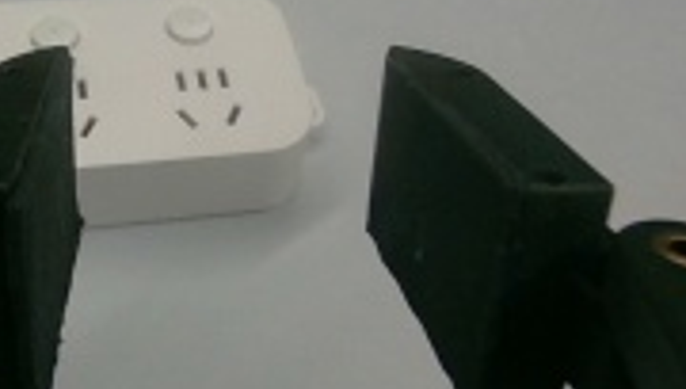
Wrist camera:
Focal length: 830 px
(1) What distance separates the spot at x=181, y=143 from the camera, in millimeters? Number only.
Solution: 231
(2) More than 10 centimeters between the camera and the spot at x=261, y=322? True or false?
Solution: true
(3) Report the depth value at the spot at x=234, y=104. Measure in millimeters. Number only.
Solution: 243
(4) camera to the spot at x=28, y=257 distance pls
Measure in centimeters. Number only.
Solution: 7.9
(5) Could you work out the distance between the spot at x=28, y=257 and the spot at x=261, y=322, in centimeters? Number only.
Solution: 16.3
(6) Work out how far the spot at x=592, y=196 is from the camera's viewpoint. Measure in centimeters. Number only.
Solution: 8.4
